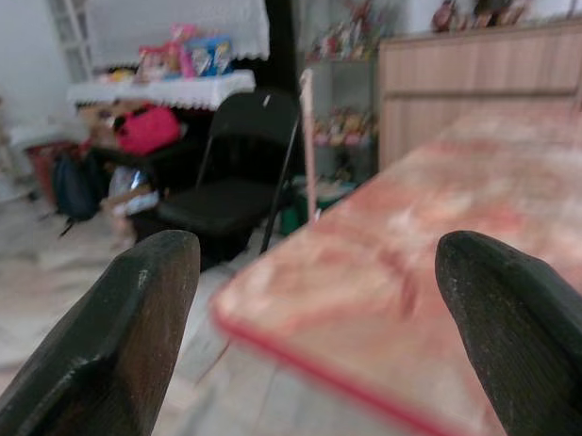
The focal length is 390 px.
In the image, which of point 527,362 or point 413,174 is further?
point 413,174

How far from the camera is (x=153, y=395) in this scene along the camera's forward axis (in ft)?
0.235

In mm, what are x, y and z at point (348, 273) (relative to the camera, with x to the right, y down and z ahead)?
(44, 43, 294)

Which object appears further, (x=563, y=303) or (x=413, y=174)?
(x=413, y=174)

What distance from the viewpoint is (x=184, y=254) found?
9.0cm

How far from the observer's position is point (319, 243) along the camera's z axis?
0.343 meters

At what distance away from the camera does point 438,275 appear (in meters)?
0.104

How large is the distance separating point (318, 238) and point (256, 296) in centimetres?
9.7

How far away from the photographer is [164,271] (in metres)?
0.075

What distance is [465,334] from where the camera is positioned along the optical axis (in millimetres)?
90

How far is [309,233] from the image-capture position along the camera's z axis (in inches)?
14.26

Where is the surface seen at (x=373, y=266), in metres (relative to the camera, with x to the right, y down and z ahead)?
(0.064, 0.038, 0.302)

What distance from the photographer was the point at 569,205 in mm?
384

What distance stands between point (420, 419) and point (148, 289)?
173 mm

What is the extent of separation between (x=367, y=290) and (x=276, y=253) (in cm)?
9.0

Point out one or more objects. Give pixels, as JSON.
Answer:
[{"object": "cabinet", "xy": [478, 87]}, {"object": "black chair", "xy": [227, 170]}]

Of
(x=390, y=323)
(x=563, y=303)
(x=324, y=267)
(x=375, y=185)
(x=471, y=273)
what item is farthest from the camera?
(x=375, y=185)

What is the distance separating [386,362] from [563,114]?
0.826m
